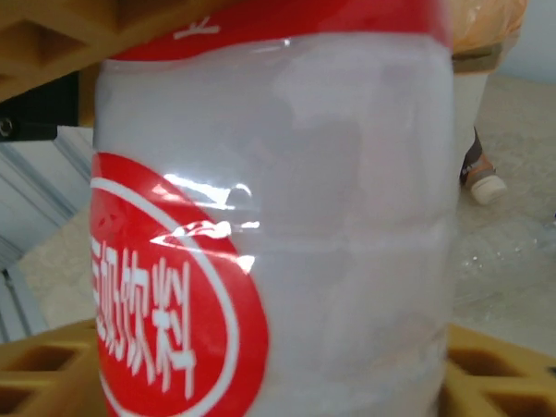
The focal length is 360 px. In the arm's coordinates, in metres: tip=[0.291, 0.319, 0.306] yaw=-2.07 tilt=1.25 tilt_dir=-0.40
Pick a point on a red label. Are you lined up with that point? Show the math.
Red label: pixel (178, 314)
Spot straight below the gripper: (261, 324)
Error right in the picture: about -0.001 m
Error up in the picture: about -0.017 m, ignoring height (the point only appears above the landing spot because of the viewpoint)
Picture right, in the arm's axes = (cos(yaw), sin(yaw)) = (cos(-2.07), sin(-2.07)) = (-0.479, -0.878)
Picture up, in the arm's axes = (-sin(yaw), cos(yaw)) = (0.878, -0.479)
Move = error right * picture right + error up * picture up = -0.001 * (-0.479, -0.878) + (-0.017) * (0.878, -0.479) = (-0.014, 0.009) m
Target = tip + move = (0.291, 0.319) + (-0.014, 0.009) = (0.277, 0.328) m
Length of the move = sqrt((-0.014)^2 + 0.009^2) = 0.017 m
Lined up (within 0.02 m)? 0.017 < 0.02, so yes
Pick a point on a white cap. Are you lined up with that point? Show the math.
White cap: pixel (489, 190)
Spot straight below the gripper: (261, 324)
Error right in the picture: about 0.187 m
Error up in the picture: about 0.240 m
Picture right, in the arm's axes = (cos(yaw), sin(yaw)) = (cos(-2.07), sin(-2.07)) = (-0.479, -0.878)
Picture up, in the arm's axes = (-sin(yaw), cos(yaw)) = (0.878, -0.479)
Move = error right * picture right + error up * picture up = 0.187 * (-0.479, -0.878) + 0.240 * (0.878, -0.479) = (0.121, -0.279) m
Target = tip + move = (0.291, 0.319) + (0.121, -0.279) = (0.412, 0.040) m
Length of the move = sqrt(0.121^2 + (-0.279)^2) = 0.304 m
Lined up (within 0.02 m)? 0.304 >= 0.02, so no
